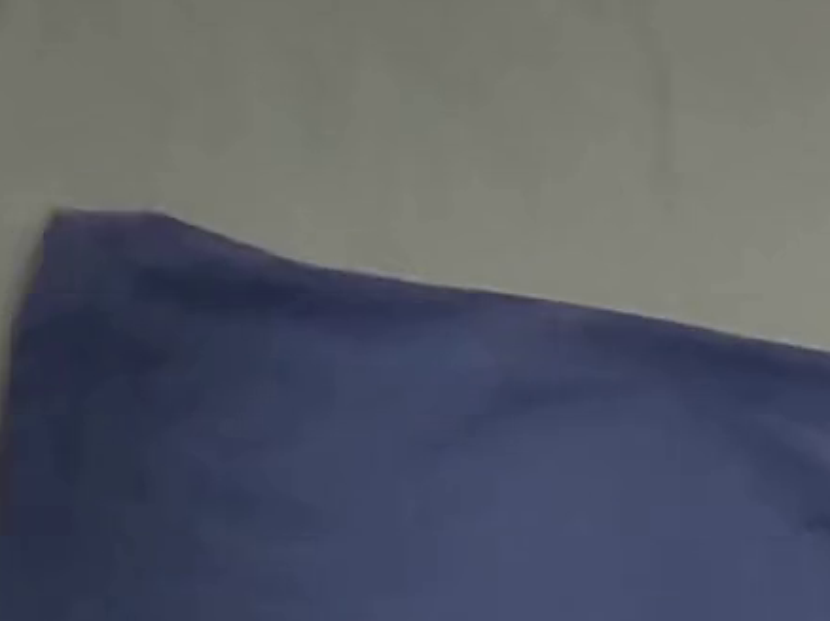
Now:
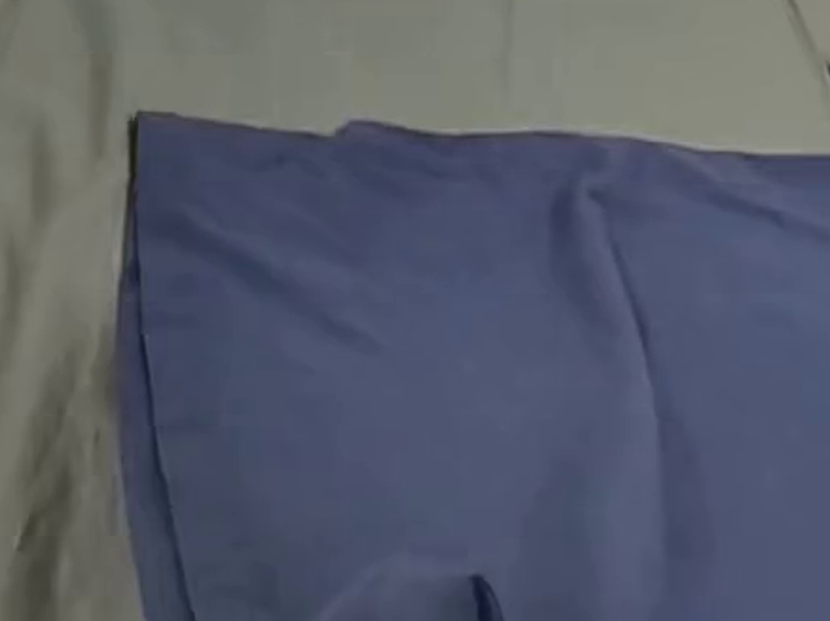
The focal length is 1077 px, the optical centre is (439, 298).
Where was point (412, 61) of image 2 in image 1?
[554, 180]
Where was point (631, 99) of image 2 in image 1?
[826, 275]
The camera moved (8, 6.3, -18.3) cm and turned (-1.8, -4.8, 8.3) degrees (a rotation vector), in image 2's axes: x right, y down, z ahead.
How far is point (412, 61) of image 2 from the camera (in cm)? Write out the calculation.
Same point in image 1: (554, 180)
Lens distortion: small
With the camera's turn undone = (554, 180) rotated by (1.8, 4.8, -8.3) degrees = (626, 122)
Disparity in x = 626 - 412 = 214 px
Pixels from centre = 626 - 439 = 187 px
Depth = (focal length × move right - pixels from centre × move ahead) / disparity = (1077 × 8 - 187 × (-18.3)) / 214 = (8616 - (-3422.1)) / 214 = 12038.1 / 214 = 56.3 cm
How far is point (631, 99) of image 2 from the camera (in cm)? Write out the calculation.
Same point in image 1: (826, 275)
Lens distortion: too large to triangulate
Depth by eye ≈ 58.9 cm
